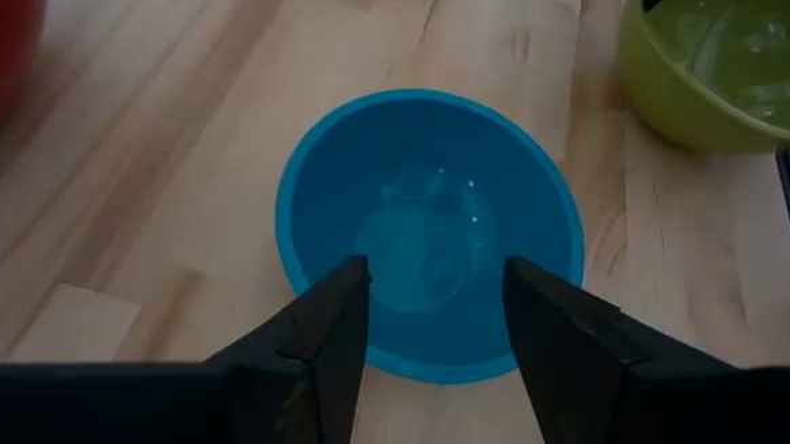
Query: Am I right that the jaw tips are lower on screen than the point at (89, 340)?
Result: No
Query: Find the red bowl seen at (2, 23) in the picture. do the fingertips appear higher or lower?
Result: Lower
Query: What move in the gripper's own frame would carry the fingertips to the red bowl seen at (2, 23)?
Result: Left 18.6 cm, up 6.4 cm and forward 10.8 cm
